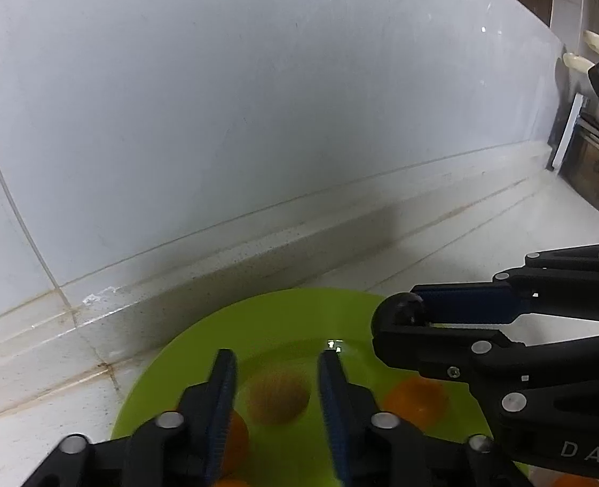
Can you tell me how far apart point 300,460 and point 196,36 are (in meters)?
0.20

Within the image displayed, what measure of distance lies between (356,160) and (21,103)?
19.7 cm

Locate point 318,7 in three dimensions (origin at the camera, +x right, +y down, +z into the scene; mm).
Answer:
(12, -121, 136)

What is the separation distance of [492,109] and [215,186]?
0.981 feet

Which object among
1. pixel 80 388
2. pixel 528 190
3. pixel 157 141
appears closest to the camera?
pixel 157 141

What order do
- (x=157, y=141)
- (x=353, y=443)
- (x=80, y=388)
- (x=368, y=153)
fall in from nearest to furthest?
1. (x=353, y=443)
2. (x=157, y=141)
3. (x=80, y=388)
4. (x=368, y=153)

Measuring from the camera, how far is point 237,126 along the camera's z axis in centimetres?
15.5

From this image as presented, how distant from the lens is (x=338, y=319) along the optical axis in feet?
0.63

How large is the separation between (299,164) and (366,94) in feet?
0.21

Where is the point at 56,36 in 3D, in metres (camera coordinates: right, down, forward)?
(-0.089, -0.083, 0.080)

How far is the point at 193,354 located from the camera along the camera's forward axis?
0.541 ft

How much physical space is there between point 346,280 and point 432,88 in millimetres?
164

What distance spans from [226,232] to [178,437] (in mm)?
135

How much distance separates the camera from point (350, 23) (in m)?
0.15

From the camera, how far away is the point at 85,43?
0.293 feet

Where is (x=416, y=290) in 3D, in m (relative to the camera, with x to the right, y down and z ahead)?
(0.054, 0.020, 0.143)

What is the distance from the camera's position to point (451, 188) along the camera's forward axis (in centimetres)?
29.2

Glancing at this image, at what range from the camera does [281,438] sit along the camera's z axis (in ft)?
0.48

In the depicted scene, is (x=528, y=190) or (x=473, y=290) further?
(x=528, y=190)

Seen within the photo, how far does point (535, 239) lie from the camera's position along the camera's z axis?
1.000 ft

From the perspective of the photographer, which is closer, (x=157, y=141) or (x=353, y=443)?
(x=353, y=443)

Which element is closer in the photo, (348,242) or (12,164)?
(12,164)

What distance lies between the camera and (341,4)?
140mm
